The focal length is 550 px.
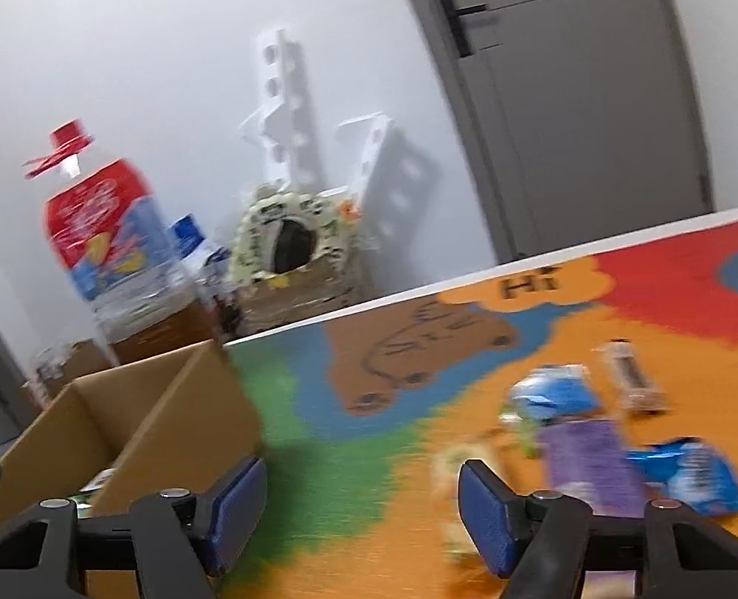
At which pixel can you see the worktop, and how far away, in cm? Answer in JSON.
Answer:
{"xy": [674, 410], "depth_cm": 28.6}

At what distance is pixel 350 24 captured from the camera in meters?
1.715

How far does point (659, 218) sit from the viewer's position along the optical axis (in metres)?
1.830

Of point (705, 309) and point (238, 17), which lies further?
point (238, 17)

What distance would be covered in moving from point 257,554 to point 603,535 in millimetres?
272

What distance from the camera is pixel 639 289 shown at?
1.365 ft

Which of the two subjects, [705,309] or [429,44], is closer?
[705,309]

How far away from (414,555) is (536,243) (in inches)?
71.88

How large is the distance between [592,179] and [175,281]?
5.564 ft

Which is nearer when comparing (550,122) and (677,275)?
(677,275)

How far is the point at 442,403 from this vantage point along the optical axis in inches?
15.02

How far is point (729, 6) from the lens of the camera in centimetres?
110.7

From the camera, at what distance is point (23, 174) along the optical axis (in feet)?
6.979

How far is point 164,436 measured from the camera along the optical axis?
28.1 centimetres

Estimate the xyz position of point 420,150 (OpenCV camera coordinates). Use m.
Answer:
(0.179, -0.523, 1.877)

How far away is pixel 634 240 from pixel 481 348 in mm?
209

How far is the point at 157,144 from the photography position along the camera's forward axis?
6.527 ft

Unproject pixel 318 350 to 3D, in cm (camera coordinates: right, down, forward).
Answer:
(-4.8, 4.9, 52.8)
